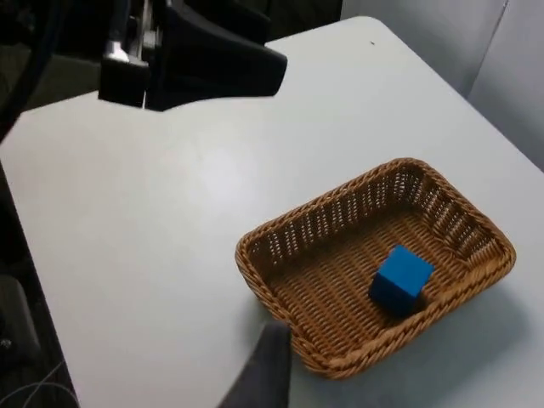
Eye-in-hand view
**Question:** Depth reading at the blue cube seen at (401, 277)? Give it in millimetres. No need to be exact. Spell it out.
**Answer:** Five hundred eighty-three millimetres

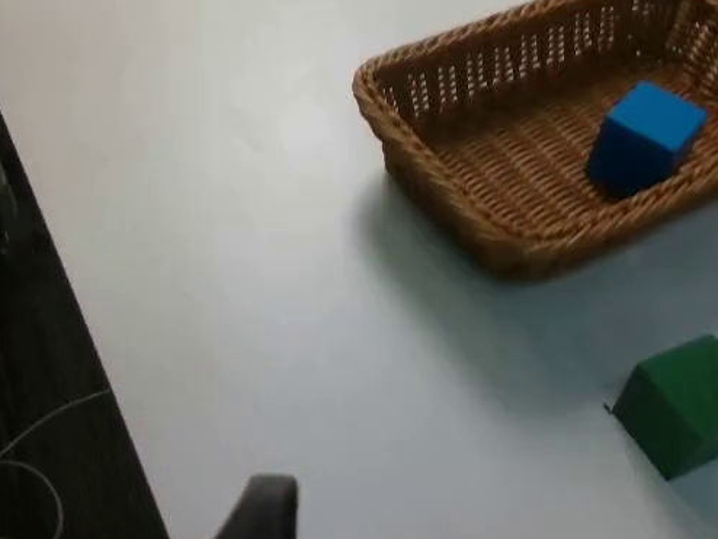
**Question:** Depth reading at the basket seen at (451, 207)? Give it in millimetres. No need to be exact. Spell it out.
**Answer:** Five hundred seventeen millimetres

